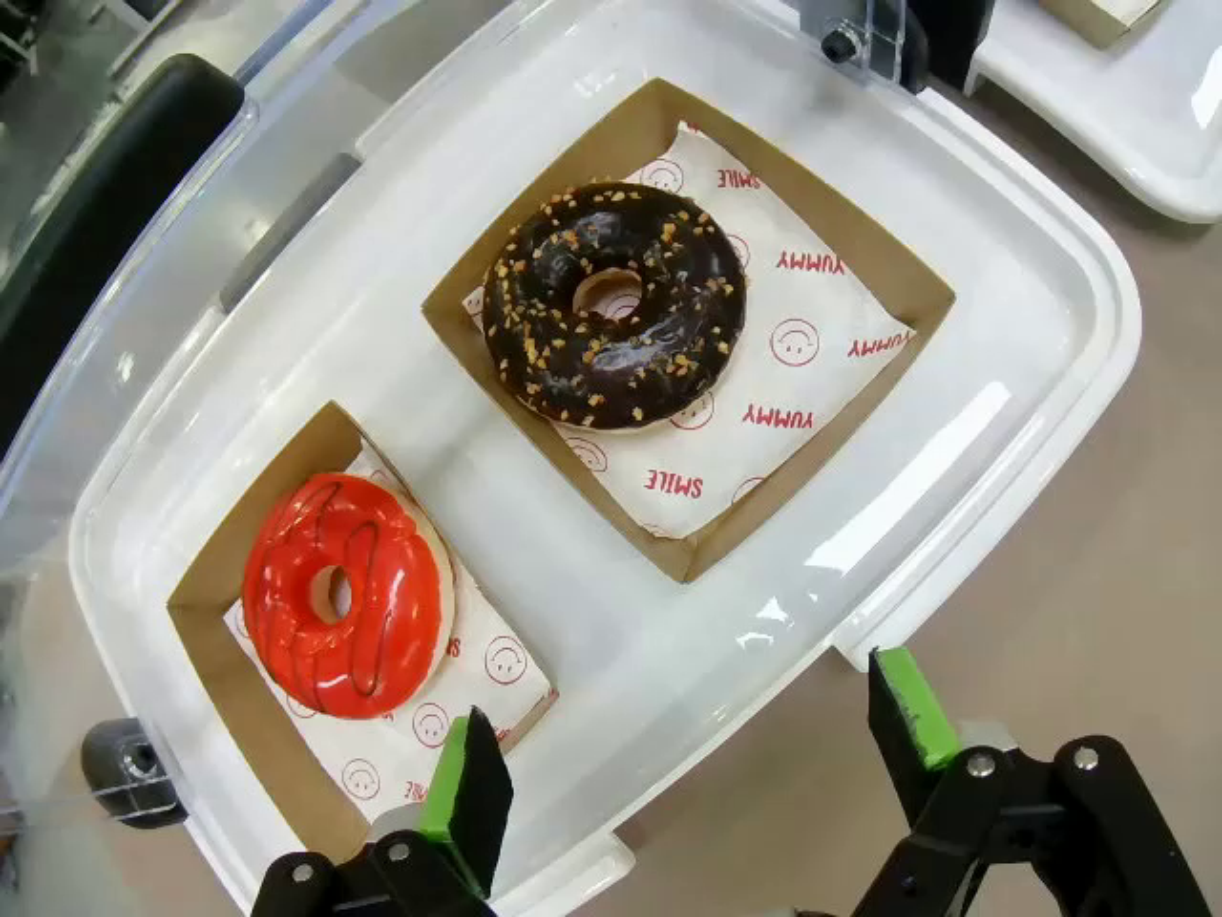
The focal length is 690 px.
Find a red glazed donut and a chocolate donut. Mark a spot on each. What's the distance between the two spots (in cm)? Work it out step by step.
Red glazed donut: at (354, 667), depth ≈ 22.8 cm
Chocolate donut: at (579, 367), depth ≈ 21.7 cm
Offset across the image ≈ 13.1 cm
Depth offset = 22.8 − 21.7 = 1.1 cm
Total distance = √(offset across the image² + depth offset²) = √(13.1² + 1.1²) = 13.1 cm
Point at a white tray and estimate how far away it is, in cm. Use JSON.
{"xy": [663, 667], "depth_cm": 23.6}
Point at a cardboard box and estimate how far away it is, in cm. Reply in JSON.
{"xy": [634, 134], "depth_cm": 24.1}
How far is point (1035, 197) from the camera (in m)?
0.208
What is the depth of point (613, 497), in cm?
24.0
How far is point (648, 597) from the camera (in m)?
0.241
